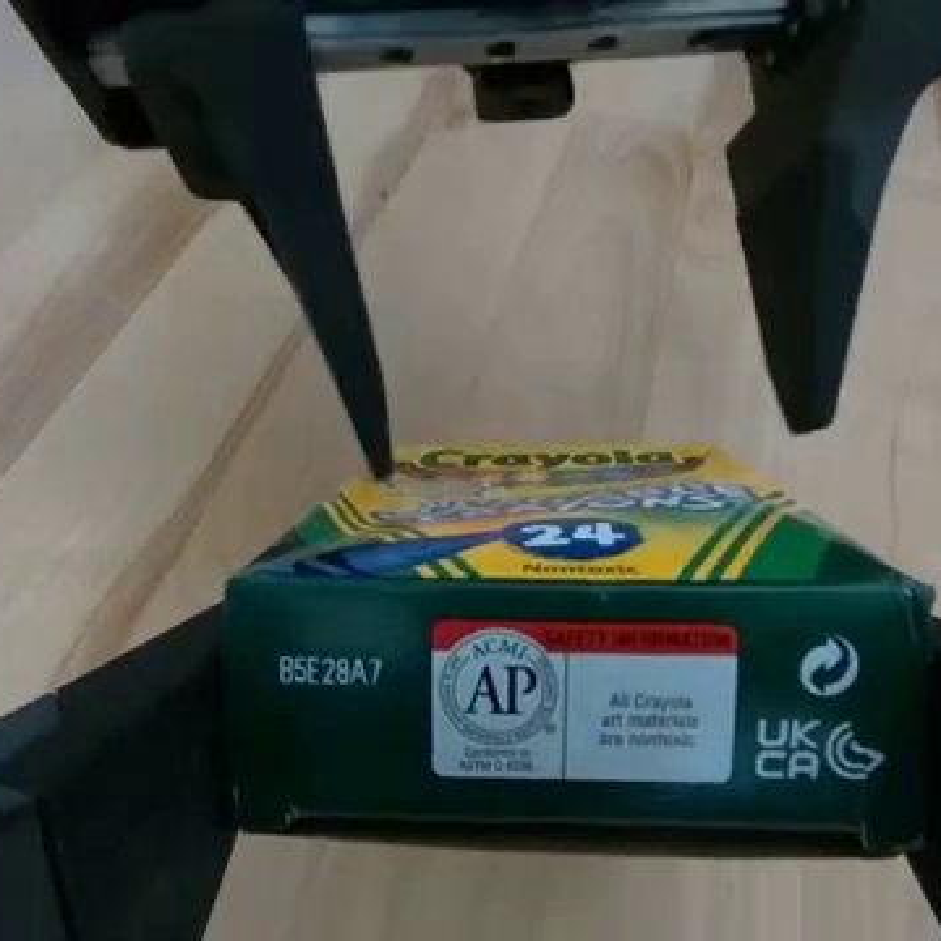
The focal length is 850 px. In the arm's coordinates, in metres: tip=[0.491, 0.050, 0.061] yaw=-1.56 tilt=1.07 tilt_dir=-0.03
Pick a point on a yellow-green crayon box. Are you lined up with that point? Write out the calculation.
Yellow-green crayon box: at (563, 641)
Where the gripper would land if it went straight down: (548, 618)
Offset right in the picture: about -0.003 m
Offset up in the picture: about -0.018 m
Picture right, in the arm's axes = (cos(yaw), sin(yaw)) = (cos(-1.56), sin(-1.56)) = (0.011, -1.000)
Picture up, in the arm's axes = (-sin(yaw), cos(yaw)) = (1.000, 0.011)
Move = offset right * picture right + offset up * picture up = -0.003 * (0.011, -1.000) + (-0.018) * (1.000, 0.011) = (-0.018, 0.003) m
New position = tip + move = (0.491, 0.050) + (-0.018, 0.003) = (0.473, 0.053) m
Distance to move = sqrt((-0.018)^2 + 0.003^2) = 0.018 m
Lined up (within 0.02 m)? 0.018 < 0.02, so yes
